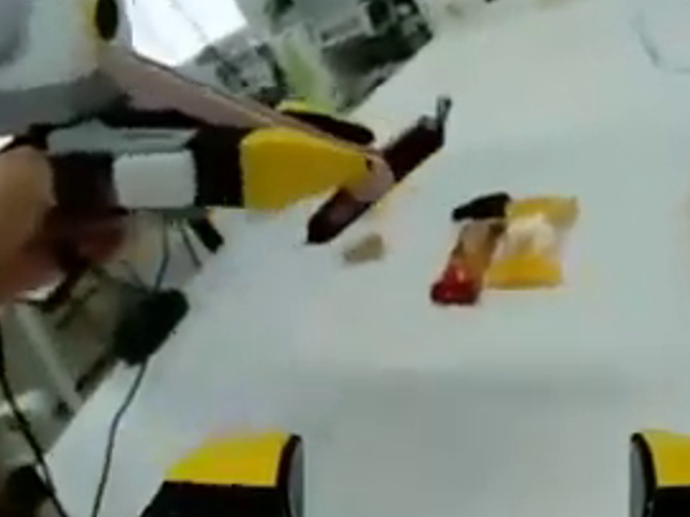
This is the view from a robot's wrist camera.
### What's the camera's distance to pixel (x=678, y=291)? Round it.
Somewhere near 25 cm.

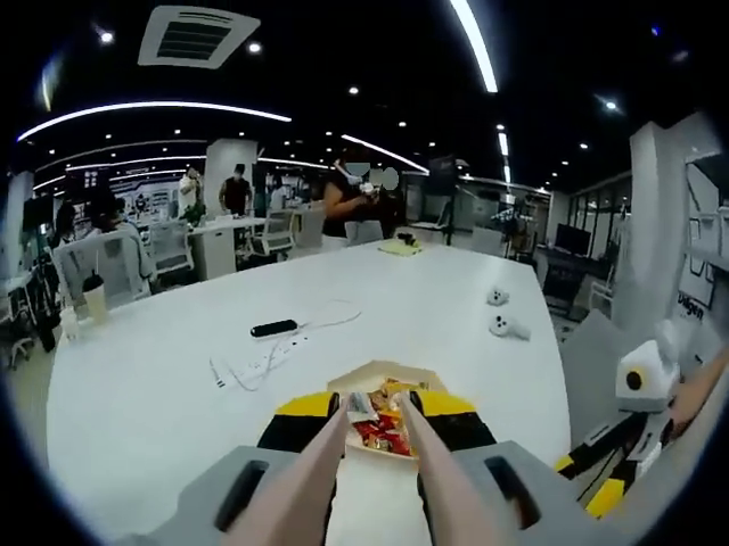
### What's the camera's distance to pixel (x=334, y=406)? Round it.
Somewhere near 9 cm.

